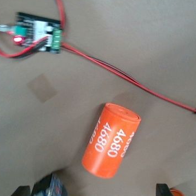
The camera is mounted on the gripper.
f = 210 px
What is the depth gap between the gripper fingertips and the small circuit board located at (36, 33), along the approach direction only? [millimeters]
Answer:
72 mm
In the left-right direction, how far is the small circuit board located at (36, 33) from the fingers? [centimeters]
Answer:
Left by 7 cm
